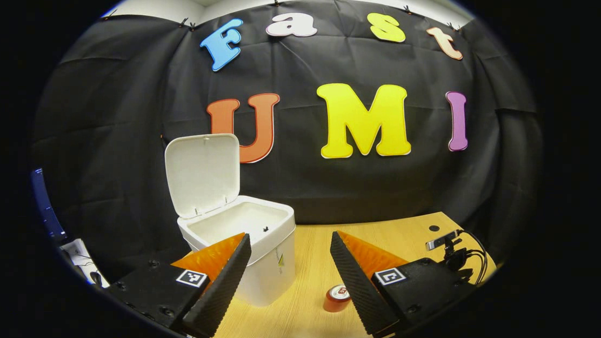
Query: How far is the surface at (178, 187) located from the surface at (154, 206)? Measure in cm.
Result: 54.2 centimeters
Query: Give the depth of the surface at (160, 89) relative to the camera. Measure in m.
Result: 0.535 meters
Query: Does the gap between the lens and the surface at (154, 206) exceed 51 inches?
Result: no
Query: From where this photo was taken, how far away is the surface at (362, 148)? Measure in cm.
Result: 56.3 centimeters
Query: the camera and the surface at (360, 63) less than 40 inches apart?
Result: yes
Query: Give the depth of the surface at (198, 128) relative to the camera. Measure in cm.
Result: 61.7 centimeters
